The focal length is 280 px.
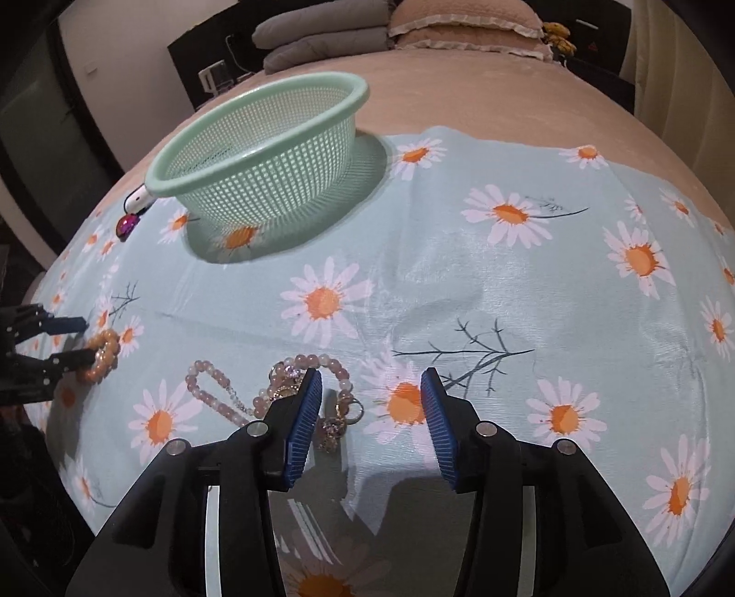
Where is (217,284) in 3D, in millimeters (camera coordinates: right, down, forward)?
(-108, -16, 184)

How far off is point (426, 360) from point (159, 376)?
17.2cm

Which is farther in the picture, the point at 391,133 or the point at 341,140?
the point at 391,133

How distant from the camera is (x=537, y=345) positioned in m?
0.122

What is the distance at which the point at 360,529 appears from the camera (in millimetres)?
91

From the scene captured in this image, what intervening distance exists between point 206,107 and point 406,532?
1.267 metres

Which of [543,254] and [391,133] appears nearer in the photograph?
[543,254]

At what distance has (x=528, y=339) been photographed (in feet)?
0.408

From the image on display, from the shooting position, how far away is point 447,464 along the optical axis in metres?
0.074

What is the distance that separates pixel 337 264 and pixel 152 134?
2223 mm

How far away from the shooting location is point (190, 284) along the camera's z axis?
191 millimetres

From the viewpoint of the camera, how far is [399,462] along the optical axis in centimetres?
10.7

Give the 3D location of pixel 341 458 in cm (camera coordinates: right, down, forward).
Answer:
(-1.1, 6.7, 11.2)

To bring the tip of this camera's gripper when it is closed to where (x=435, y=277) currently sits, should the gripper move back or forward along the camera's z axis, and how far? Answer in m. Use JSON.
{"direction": "forward", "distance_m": 0.025}

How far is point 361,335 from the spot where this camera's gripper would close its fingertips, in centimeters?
2.8

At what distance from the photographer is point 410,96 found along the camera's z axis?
0.335 meters

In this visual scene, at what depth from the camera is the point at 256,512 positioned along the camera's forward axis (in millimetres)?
47

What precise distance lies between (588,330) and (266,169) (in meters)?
0.207

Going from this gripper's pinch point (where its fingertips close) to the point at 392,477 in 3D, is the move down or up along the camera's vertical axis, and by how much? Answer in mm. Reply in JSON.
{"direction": "down", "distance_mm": 36}

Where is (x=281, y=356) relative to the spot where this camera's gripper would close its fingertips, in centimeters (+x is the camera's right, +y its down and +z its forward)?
(-4.7, -0.9, 1.9)

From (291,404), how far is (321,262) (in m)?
0.105

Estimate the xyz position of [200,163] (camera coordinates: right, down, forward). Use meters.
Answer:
(-0.181, -0.155, 0.241)

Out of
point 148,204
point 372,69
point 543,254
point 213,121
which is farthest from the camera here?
point 372,69

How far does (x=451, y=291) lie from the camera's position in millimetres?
148

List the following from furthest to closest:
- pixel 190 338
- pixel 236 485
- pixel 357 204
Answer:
pixel 357 204
pixel 190 338
pixel 236 485

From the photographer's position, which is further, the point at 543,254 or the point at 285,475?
the point at 543,254

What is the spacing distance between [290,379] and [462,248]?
12.2 cm
